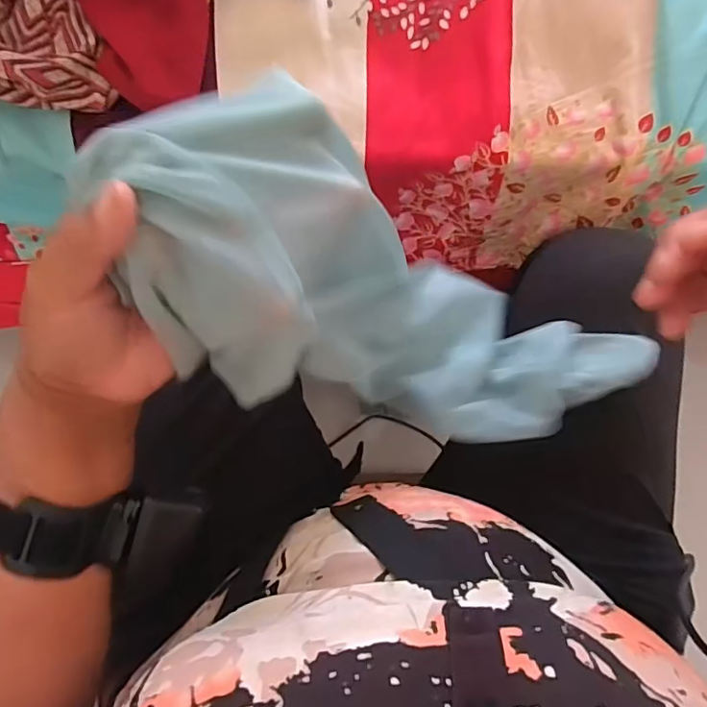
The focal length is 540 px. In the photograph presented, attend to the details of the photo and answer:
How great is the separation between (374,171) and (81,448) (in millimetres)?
291

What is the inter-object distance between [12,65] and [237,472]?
308 mm

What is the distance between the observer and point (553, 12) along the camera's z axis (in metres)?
0.397

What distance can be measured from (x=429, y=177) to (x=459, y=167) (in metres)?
0.027

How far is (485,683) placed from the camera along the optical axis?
224 mm

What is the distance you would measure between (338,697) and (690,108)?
46.1cm

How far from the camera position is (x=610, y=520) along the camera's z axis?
407mm

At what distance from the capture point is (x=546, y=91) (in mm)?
411

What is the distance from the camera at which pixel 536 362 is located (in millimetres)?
380

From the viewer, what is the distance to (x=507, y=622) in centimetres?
25.2

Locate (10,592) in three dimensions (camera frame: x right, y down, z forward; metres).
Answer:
(-0.158, 0.110, 0.247)

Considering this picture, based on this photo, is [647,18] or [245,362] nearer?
[245,362]

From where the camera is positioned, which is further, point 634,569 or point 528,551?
point 634,569

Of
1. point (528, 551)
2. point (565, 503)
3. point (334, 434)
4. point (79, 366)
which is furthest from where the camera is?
point (334, 434)

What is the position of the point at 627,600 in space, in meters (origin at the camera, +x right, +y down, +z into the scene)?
(0.195, 0.176, 0.381)

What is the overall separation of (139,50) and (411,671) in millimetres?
405

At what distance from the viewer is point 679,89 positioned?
407 mm

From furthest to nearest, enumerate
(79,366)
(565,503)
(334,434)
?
(334,434) → (565,503) → (79,366)

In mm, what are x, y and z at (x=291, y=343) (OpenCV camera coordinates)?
(-28, -5, 240)

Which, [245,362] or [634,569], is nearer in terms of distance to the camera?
[245,362]

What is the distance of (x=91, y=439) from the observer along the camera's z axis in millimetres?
261

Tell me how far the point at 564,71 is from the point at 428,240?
16.9cm

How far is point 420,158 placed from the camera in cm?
42.1
